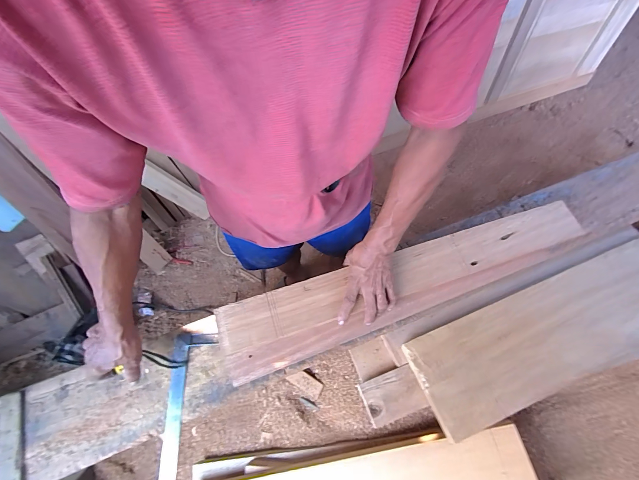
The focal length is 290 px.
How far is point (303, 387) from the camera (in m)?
0.764
